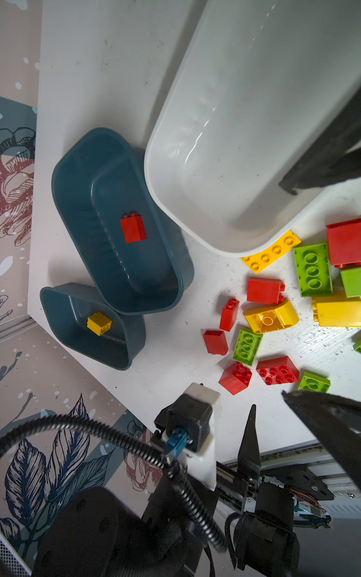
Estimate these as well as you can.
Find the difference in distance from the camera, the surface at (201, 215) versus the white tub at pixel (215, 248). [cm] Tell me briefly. Looks like 3.9 cm.
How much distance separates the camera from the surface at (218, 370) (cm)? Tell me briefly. 39.0 cm.
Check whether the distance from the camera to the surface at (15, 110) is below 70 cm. Yes
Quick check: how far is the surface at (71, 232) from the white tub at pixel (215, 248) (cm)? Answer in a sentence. I get 23.0 cm.
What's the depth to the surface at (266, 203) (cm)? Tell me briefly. Looks like 24.2 cm.
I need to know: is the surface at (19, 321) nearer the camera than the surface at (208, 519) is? No
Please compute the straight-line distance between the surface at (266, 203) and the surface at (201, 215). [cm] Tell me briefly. Roughly 7.4 cm.
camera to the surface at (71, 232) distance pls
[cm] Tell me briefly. Looks like 33.0 cm.
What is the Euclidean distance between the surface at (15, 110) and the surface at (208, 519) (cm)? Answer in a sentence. I'd say 58.3 cm.
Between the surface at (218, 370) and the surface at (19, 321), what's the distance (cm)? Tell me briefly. Straight line: 67.8 cm.
